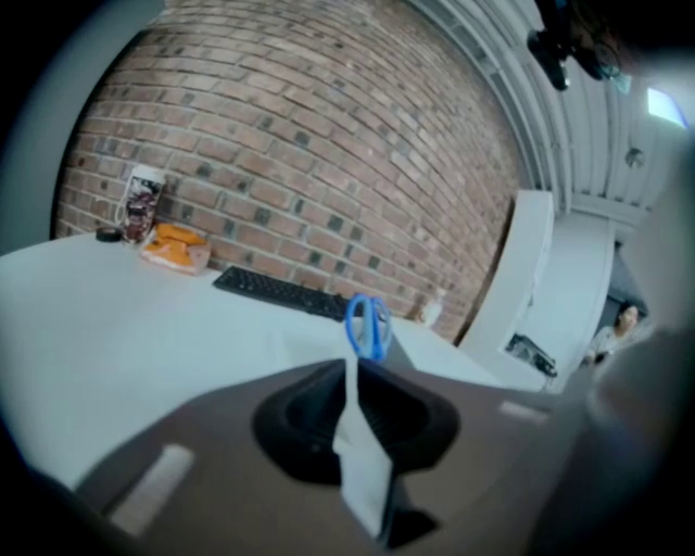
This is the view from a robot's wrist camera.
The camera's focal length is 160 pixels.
**Which has the lower depth value, the spot at pixel (x=219, y=319) or the spot at pixel (x=227, y=227)?**
The spot at pixel (x=219, y=319) is closest.

**Does the spot at pixel (x=209, y=220) appear closer to the camera than the spot at pixel (x=327, y=352) in this picture? (yes/no)**
no

**Check: the spot at pixel (x=219, y=301) nearer than 0.6 m to camera? (yes/no)**
yes

**Is distance camera to the spot at pixel (x=429, y=200) smaller than 0.4 m? (yes/no)**
no

**What is the distance between the camera and the spot at pixel (x=201, y=220)?**
It's about 0.31 m away.

**How far is the spot at pixel (x=219, y=319) located from the spot at pixel (x=429, y=200)?**
About 0.72 m apart.

**How far do you reckon the spot at pixel (x=227, y=227) is from the spot at pixel (x=201, y=220)?**
Estimated: 0.07 m.

**What is the distance between the spot at pixel (x=327, y=352) and the spot at pixel (x=209, y=220), measured point to point?**
0.41 m

